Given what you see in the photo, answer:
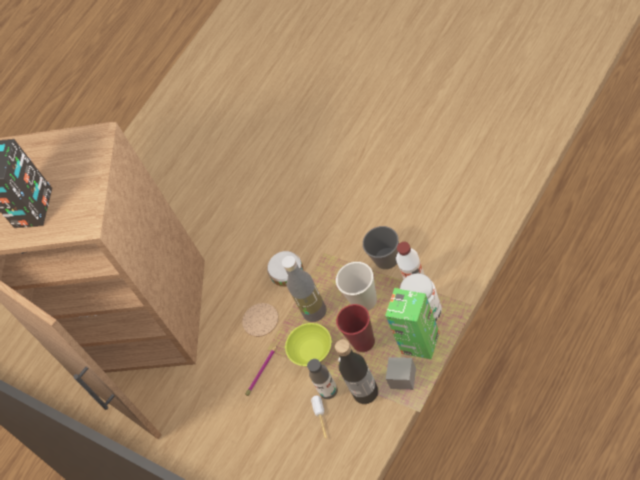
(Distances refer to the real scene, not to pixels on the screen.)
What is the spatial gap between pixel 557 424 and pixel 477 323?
415mm

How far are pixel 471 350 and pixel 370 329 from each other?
3.457 ft

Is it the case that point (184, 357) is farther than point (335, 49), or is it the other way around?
point (335, 49)

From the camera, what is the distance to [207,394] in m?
2.740

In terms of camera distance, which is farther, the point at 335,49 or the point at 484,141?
the point at 335,49

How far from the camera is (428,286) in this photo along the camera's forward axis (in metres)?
2.610

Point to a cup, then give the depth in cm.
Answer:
(357, 284), 276.2 cm

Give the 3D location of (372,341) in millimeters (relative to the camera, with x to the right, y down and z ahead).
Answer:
(119, 230, 2678)

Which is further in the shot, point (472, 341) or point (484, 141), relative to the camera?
point (472, 341)

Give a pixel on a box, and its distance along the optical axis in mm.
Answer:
[21,187], 2295 mm

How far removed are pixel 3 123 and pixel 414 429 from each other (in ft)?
7.032

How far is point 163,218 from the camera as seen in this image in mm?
2686

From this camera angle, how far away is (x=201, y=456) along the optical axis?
2660 millimetres

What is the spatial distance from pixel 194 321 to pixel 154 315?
0.780 feet

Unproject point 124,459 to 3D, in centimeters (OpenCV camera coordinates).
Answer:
(-40.2, 45.2, 242.7)

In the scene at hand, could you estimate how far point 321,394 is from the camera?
2640 mm

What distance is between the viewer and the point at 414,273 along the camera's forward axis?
2689 mm

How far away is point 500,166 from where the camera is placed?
2872 millimetres

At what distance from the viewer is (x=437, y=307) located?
265.8 centimetres
